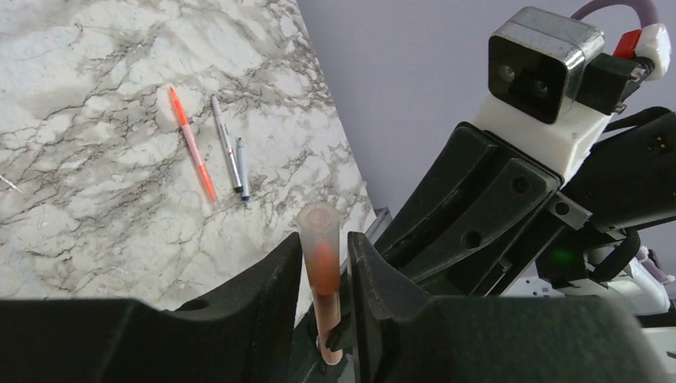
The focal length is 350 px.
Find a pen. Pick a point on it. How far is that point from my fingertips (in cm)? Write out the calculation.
Where the fingertips would meet: pixel (324, 239), depth ≈ 14.9 cm
Pen: pixel (198, 161), depth ≈ 40.0 cm
Forward = object depth − fingertip depth = 40.0 − 14.9 = 25.1 cm
Right of the fingertips ≈ -15.9 cm
Down from the fingertips ≈ -5.8 cm
Distance = √(forward² + right² + down²) = √(25.1² + (-15.9)² + (-5.8)²) = 30.3 cm
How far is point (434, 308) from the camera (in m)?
0.04
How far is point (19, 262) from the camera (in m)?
0.25
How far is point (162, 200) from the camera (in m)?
0.36
